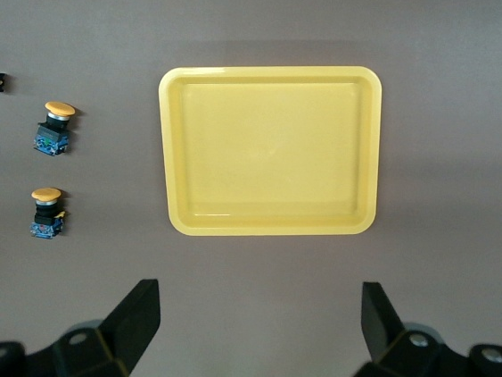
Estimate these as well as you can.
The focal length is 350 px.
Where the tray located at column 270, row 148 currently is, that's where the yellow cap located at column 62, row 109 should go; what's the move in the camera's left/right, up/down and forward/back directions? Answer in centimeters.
Right by 31.5 centimetres, down by 5.8 centimetres, forward by 3.9 centimetres

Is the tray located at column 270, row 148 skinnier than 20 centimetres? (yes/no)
No

